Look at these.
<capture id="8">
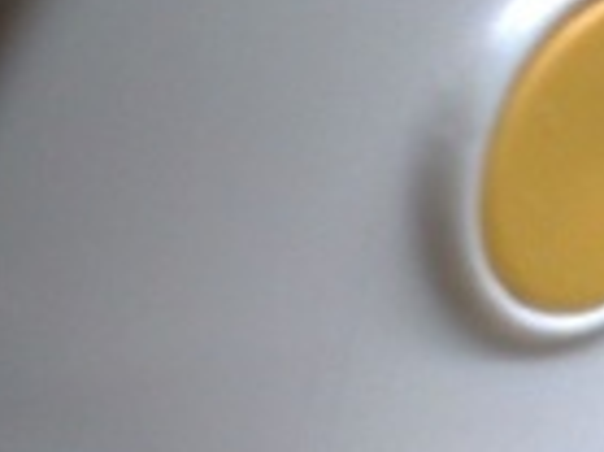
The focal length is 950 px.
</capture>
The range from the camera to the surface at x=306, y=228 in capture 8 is 2.0 in.
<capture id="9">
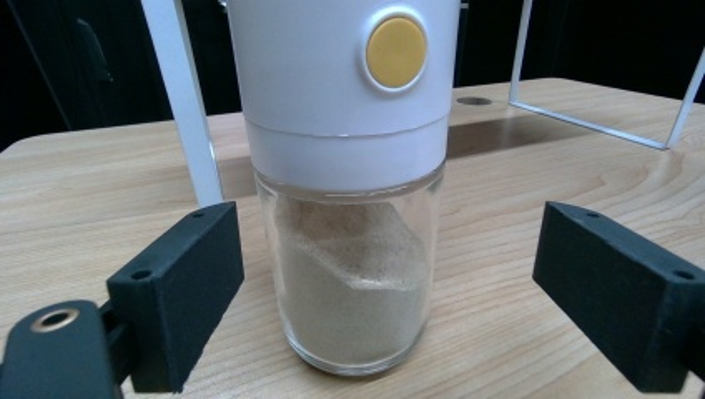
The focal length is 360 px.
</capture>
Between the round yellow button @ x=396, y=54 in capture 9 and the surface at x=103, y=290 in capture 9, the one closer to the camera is the round yellow button @ x=396, y=54 in capture 9.
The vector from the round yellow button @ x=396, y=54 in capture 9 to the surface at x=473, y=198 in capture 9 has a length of 10.4 in.
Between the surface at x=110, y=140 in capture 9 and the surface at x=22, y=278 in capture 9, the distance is 13.1 in.
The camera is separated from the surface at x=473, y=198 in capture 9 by 13.7 in.
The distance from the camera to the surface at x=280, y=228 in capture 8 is 2.0 in.
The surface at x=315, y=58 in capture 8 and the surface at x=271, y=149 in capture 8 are 0.2 in apart.
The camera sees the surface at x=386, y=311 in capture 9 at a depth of 6.3 in.
